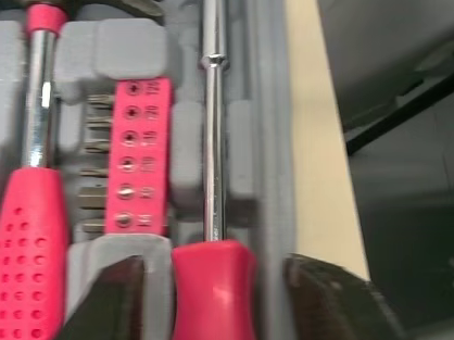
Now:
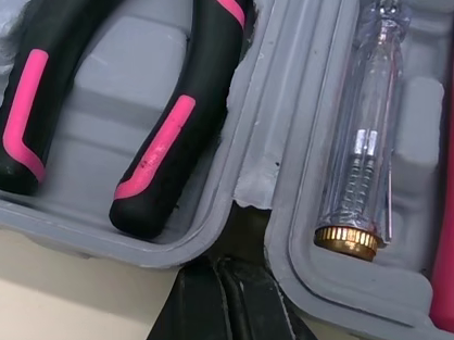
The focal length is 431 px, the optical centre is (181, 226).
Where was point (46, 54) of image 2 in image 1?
out of view
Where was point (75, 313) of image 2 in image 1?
out of view
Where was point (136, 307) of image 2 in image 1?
out of view
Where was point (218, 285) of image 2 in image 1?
on the gripper
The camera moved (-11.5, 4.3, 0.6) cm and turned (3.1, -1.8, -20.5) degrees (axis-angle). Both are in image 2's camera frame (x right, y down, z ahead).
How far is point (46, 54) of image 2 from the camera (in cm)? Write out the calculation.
Match in image 1: out of view, so can't triangulate
Depth ≈ 10.2 cm
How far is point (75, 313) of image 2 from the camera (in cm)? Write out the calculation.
Match in image 1: out of view, so can't triangulate
Depth ≈ 10.2 cm
